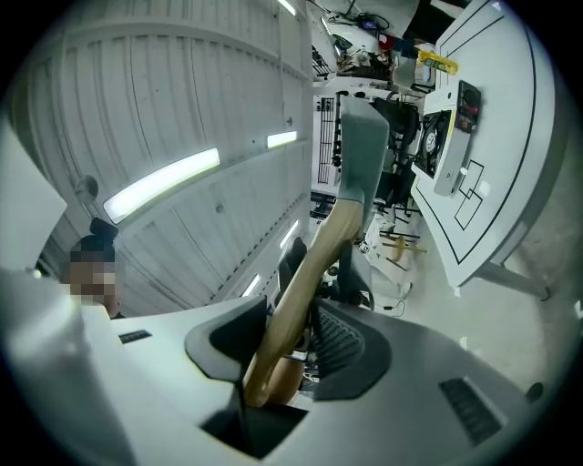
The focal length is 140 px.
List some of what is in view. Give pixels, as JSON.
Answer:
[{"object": "handle", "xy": [305, 272]}]

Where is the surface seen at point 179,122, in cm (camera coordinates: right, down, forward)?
(-123.8, -122.7, 104.0)

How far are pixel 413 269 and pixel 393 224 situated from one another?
0.717 meters

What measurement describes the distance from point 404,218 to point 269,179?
9.359 ft

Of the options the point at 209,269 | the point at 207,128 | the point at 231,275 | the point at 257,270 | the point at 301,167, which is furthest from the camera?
the point at 301,167

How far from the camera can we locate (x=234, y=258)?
2.618 metres

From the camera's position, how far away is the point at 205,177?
1.431 meters

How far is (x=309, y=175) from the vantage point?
4714mm

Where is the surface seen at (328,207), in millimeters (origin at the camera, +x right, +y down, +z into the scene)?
(1604, -995, 5510)

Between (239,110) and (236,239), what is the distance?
2.251 m

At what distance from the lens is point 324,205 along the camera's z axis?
18.148ft

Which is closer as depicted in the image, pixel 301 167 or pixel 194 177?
pixel 194 177

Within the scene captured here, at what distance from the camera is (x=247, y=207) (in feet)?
8.456

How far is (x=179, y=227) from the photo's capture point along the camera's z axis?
57.85 inches

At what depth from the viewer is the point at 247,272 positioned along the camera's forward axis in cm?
282.9

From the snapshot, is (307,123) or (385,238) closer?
(385,238)

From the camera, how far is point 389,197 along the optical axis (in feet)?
4.966

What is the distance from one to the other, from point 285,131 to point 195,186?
2.682 meters
